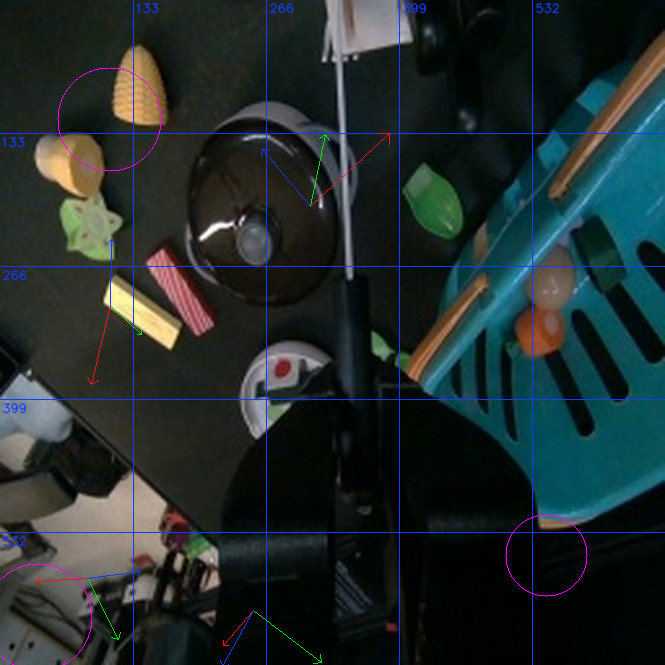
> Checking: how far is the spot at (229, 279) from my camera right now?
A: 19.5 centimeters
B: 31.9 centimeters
B
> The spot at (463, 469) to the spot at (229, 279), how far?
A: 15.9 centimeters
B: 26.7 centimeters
B
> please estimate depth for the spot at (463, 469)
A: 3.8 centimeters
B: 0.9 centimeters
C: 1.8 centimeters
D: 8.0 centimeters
D
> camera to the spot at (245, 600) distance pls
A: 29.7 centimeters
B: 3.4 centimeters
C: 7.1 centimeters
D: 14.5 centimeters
C
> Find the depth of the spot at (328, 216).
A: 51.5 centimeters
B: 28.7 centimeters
B
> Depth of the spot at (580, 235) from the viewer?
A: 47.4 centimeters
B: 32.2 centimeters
B
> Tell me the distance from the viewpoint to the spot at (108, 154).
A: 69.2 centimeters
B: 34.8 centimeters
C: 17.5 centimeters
B
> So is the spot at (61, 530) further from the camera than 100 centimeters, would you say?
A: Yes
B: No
A
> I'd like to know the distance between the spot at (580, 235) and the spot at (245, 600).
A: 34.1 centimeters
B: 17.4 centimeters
A
